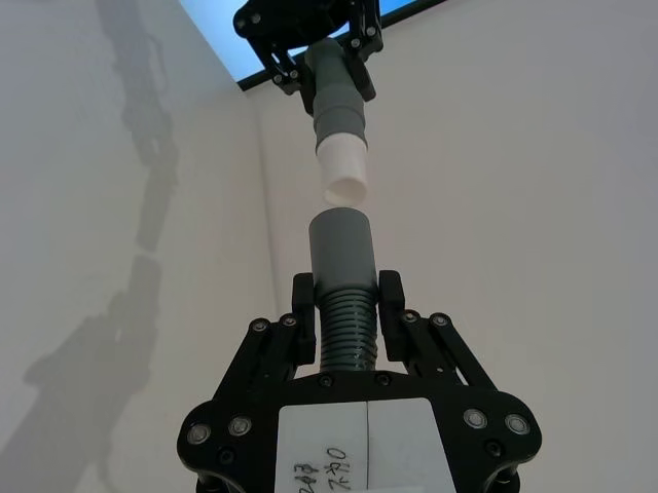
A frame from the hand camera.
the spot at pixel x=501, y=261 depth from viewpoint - 61cm
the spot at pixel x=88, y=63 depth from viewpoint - 39cm
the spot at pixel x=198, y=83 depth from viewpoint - 64cm
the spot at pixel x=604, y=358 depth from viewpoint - 52cm
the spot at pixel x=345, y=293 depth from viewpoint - 17cm
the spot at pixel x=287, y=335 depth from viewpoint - 15cm
